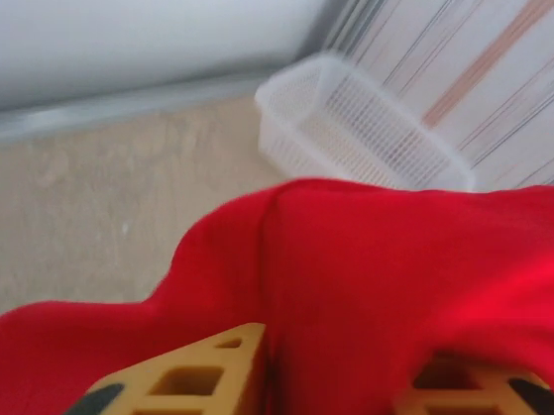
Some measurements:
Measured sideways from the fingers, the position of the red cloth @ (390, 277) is 16 mm right.
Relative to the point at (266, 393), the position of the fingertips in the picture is higher.
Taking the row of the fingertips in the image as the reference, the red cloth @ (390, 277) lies above it.
